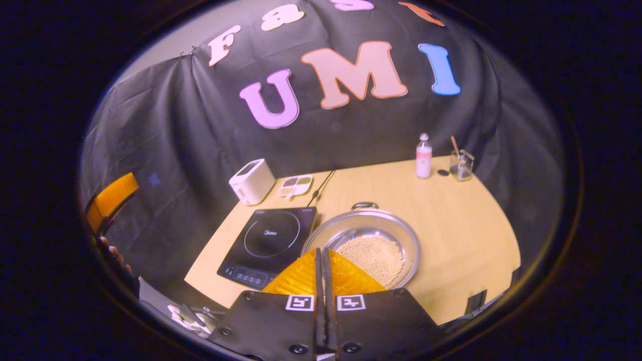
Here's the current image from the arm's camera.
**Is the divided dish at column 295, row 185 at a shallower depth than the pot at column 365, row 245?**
no

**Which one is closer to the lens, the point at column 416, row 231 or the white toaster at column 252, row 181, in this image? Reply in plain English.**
Depth-wise, of the point at column 416, row 231 and the white toaster at column 252, row 181, the nearer is the point at column 416, row 231.

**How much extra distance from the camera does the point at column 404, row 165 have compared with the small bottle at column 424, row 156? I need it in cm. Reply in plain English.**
The depth of the point at column 404, row 165 minus the depth of the small bottle at column 424, row 156 comes out to 16 centimetres.

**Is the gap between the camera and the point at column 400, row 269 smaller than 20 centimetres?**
no

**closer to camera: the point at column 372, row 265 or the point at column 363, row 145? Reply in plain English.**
Of the point at column 372, row 265 and the point at column 363, row 145, the shallower in depth is the point at column 372, row 265.

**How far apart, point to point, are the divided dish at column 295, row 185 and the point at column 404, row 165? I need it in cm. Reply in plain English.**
A straight line from the divided dish at column 295, row 185 to the point at column 404, row 165 would be 52 centimetres long.

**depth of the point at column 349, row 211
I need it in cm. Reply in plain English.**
The scene depth at the point at column 349, row 211 is 42 centimetres.

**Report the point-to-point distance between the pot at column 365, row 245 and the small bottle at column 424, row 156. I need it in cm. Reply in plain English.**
The vector from the pot at column 365, row 245 to the small bottle at column 424, row 156 has a length of 43 centimetres.

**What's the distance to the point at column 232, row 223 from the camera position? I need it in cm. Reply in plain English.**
Seen from the camera, the point at column 232, row 223 lies at a depth of 64 centimetres.

